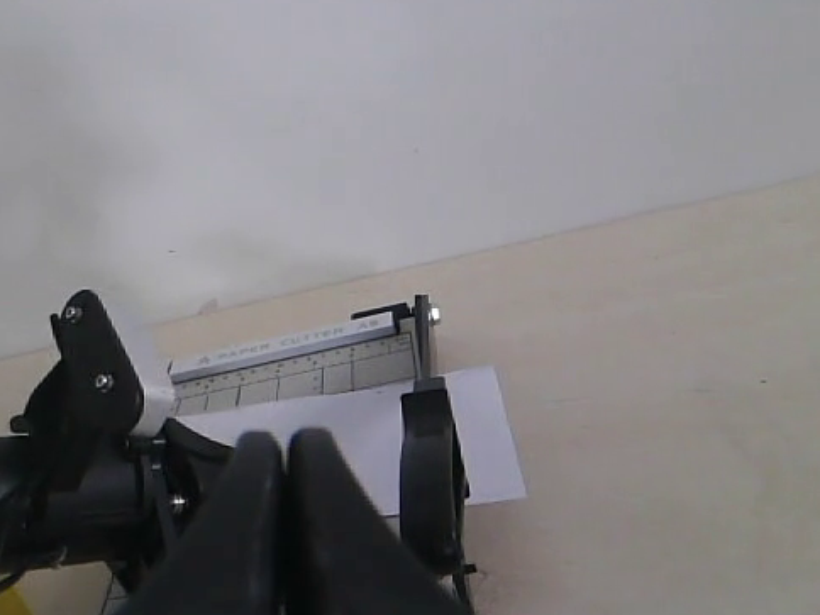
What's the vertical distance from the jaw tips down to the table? I'd estimate 26.4 centimeters.
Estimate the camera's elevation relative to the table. It's 34.4 centimeters up.
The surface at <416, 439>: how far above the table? It's 13.3 centimeters up.
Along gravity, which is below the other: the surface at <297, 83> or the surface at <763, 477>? The surface at <763, 477> is lower.
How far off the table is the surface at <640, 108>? It's 8.8 centimeters up.
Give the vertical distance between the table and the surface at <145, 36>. Its height is 24.5 centimeters.
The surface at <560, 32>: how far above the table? Its height is 16.2 centimeters.
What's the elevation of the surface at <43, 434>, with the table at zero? It's 17.0 centimeters up.
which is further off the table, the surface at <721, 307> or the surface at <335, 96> The surface at <335, 96> is higher.
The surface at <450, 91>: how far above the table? Its height is 14.1 centimeters.
